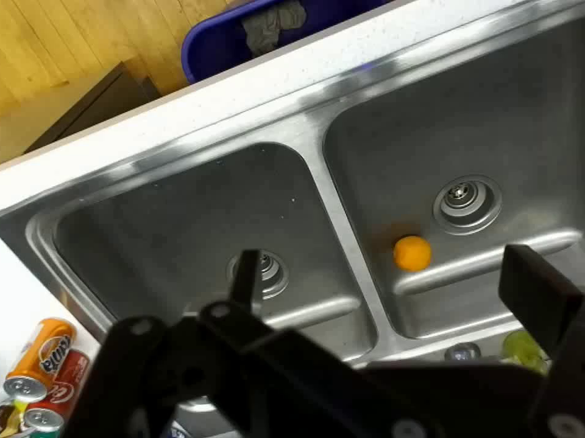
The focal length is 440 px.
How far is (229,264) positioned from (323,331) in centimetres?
20.8

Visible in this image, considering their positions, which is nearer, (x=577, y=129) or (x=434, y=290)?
(x=577, y=129)

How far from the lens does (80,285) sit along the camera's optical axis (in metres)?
0.63

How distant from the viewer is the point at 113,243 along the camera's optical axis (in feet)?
2.34

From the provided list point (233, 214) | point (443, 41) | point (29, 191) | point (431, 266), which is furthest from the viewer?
point (431, 266)

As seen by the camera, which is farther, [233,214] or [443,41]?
[233,214]

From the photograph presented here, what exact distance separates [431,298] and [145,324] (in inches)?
28.40

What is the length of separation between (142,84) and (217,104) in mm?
952

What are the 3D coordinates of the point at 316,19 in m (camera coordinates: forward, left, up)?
(1.041, -0.057, 0.471)

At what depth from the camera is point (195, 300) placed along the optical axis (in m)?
0.82

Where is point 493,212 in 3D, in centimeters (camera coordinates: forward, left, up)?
(73.8, -33.6, 1.1)

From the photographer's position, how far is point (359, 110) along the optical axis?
0.63 m

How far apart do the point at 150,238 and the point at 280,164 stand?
0.25 meters

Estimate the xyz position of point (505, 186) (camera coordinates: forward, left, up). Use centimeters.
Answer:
(70.8, -34.1, 5.2)

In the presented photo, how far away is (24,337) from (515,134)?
2.623 feet

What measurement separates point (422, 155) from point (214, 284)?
0.42m

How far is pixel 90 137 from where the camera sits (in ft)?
1.66

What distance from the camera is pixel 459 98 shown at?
0.62m

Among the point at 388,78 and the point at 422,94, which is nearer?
the point at 388,78

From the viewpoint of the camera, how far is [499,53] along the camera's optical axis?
1.922 feet

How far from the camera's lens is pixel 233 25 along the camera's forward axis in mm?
1029

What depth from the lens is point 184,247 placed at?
2.468 feet

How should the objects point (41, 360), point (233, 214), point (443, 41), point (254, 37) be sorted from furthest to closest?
point (254, 37)
point (233, 214)
point (41, 360)
point (443, 41)
